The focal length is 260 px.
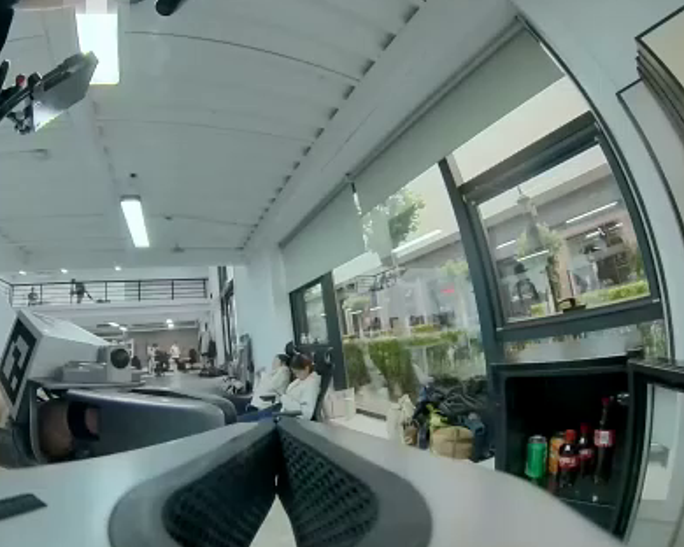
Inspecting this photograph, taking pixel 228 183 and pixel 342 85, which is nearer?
pixel 342 85

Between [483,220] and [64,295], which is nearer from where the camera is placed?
[483,220]

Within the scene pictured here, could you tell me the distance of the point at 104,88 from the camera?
105.6cm

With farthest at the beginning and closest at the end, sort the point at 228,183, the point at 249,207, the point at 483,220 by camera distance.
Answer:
the point at 249,207, the point at 228,183, the point at 483,220

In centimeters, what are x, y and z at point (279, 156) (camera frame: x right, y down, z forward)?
(-54.5, -110.0, 232.4)

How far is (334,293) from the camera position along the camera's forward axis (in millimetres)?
2779

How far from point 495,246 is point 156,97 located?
231.0 centimetres

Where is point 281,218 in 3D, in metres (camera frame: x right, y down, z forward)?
(-0.703, -0.667, 3.067)

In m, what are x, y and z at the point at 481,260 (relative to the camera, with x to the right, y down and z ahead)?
(0.808, -0.080, 1.512)

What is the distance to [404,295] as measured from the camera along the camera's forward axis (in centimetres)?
207.0

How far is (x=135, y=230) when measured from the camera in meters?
2.201

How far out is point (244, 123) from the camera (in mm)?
1819

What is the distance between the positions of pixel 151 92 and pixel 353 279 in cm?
222.3

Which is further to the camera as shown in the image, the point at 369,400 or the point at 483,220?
the point at 369,400

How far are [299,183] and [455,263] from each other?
65.52 inches

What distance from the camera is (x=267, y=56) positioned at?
1.351m

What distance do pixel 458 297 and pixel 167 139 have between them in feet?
7.948

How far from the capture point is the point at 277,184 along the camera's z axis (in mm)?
2765

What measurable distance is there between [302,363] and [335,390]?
2.024ft

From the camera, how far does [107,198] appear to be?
1915 millimetres

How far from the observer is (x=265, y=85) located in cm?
155.3

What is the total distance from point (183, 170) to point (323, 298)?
6.348 ft

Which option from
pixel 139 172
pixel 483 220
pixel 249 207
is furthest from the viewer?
pixel 249 207
